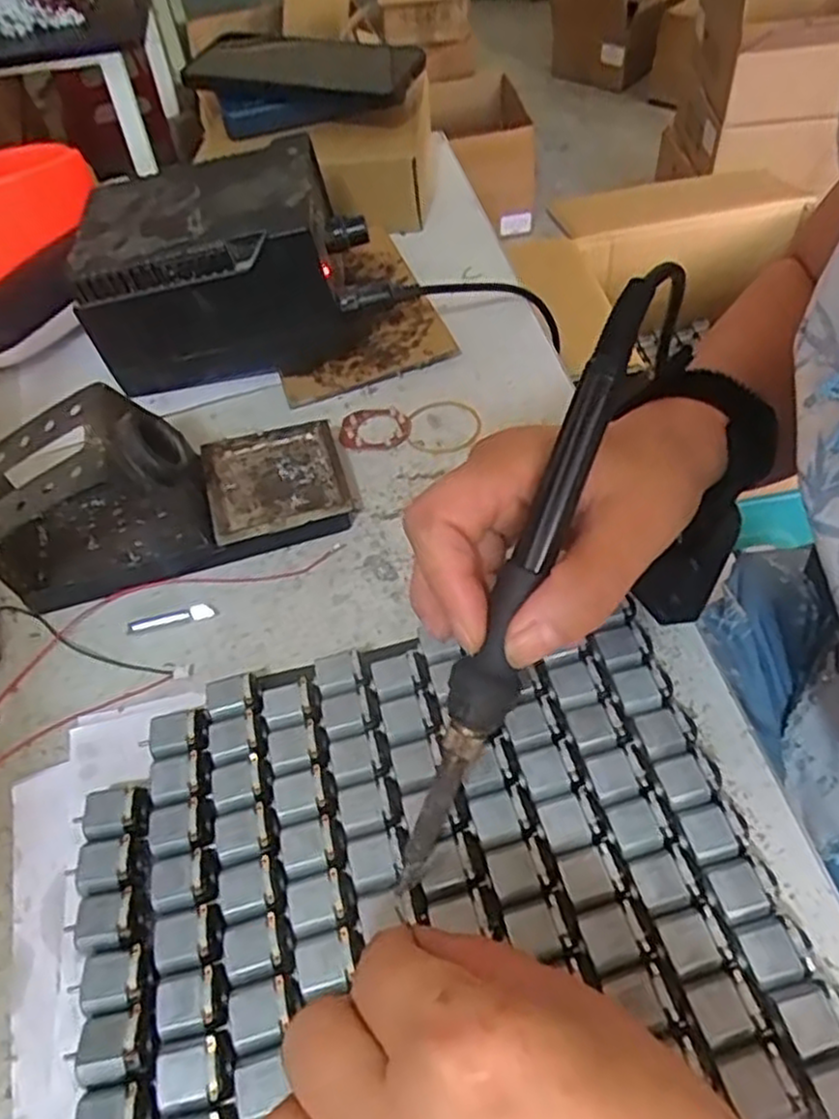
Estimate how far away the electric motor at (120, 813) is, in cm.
29.1
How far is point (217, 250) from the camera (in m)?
0.40
